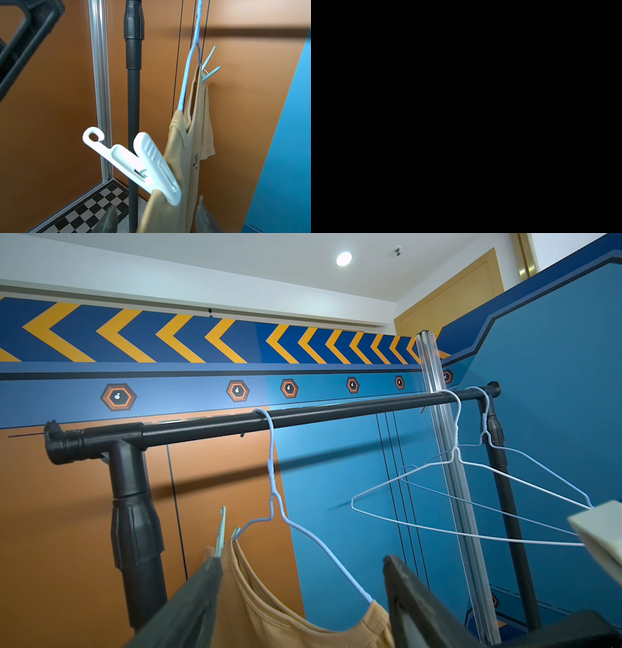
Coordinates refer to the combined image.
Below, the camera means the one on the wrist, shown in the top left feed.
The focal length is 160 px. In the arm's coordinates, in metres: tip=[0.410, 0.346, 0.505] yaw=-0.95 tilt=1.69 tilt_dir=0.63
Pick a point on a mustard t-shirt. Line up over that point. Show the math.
Mustard t-shirt: pixel (155, 230)
Going straight down, the gripper lands at: (158, 213)
Error right in the picture ~ -0.001 m
Error up in the picture ~ -0.005 m
Picture right, in the arm's axes = (cos(yaw), sin(yaw)) = (cos(-0.95), sin(-0.95)) = (0.582, -0.813)
Picture up, in the arm's axes = (-sin(yaw), cos(yaw)) = (0.813, 0.582)
Move = error right * picture right + error up * picture up = -0.001 * (0.582, -0.813) + (-0.005) * (0.813, 0.582) = (-0.005, -0.002) m
Goal = tip + move = (0.410, 0.346) + (-0.005, -0.002) = (0.405, 0.344) m
Distance to move = sqrt((-0.005)**2 + (-0.002)**2) = 0.005 m
Lined up before the move (within 0.02 m)? 0.005 < 0.02, so yes
